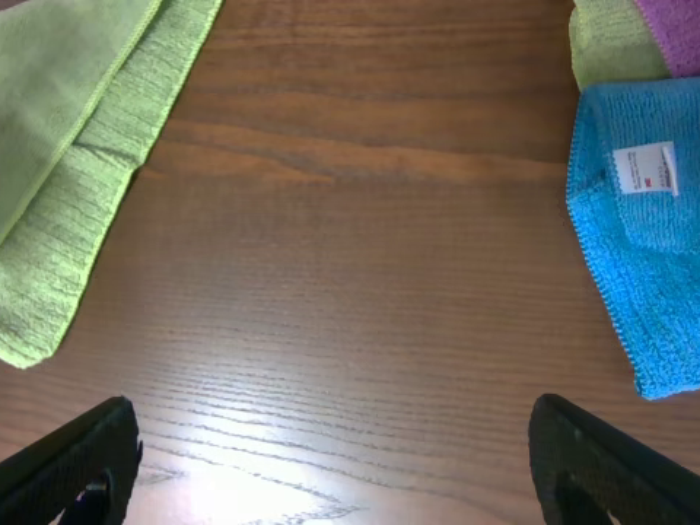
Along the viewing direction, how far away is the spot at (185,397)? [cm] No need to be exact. 28 centimetres
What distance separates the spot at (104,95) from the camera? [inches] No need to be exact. 11 inches
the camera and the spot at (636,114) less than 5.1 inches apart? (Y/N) N
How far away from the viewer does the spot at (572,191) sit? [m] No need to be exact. 0.24 metres
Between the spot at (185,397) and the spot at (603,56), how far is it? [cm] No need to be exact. 29 centimetres
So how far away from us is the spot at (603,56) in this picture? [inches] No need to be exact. 9 inches
